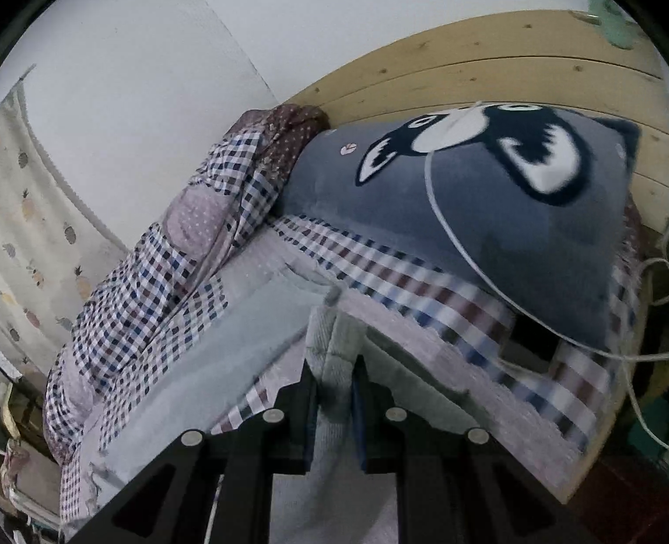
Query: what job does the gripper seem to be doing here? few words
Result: handling or folding clothing
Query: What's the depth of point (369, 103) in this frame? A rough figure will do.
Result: The image puts point (369, 103) at a depth of 72 centimetres.
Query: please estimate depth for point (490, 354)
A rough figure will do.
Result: The distance between the lens and point (490, 354) is 28 centimetres.
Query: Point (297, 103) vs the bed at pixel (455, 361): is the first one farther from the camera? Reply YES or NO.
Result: YES
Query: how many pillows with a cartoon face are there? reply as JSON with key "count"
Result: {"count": 1}
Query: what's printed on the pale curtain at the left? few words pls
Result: small pineapples
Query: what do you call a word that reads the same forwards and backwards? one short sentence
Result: It's called a palindrome.
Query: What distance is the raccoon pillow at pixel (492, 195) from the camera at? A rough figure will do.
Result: The distance between the lens and the raccoon pillow at pixel (492, 195) is 26 centimetres.
